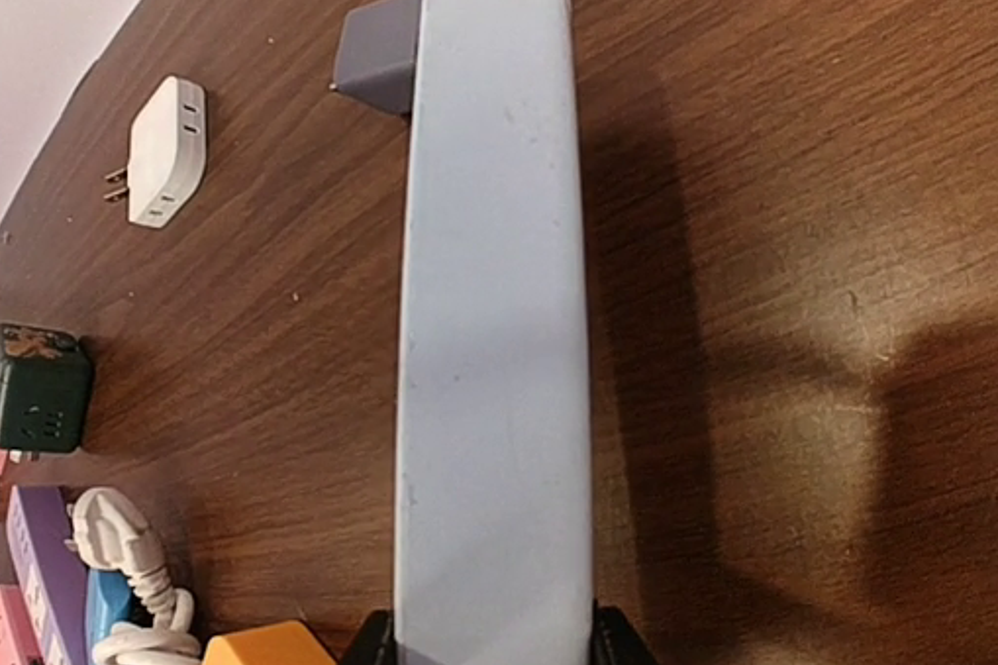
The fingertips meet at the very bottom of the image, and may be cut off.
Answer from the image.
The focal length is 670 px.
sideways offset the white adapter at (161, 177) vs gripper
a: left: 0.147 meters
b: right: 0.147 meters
a
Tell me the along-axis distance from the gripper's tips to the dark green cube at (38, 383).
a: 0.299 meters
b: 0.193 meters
b
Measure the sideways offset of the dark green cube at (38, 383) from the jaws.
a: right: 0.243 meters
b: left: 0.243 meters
b
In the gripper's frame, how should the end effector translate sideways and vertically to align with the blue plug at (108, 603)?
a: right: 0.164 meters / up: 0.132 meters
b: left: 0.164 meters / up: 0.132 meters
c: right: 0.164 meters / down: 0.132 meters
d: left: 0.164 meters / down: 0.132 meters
d
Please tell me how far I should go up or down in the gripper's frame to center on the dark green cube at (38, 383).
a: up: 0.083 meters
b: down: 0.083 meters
b
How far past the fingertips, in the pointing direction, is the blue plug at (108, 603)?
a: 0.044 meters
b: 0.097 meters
b
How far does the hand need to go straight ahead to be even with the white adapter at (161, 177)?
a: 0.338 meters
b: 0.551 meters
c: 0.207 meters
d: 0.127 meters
c
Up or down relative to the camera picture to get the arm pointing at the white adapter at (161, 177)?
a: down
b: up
b
